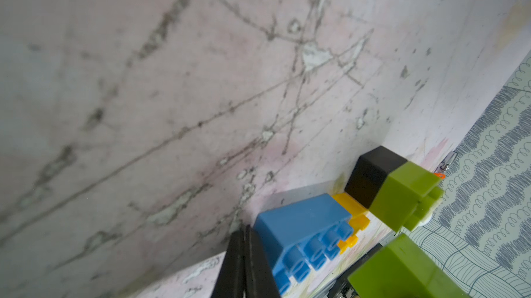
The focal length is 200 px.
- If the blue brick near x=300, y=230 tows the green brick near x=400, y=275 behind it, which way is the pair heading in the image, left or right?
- left
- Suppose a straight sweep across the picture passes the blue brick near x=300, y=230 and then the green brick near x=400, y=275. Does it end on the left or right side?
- right
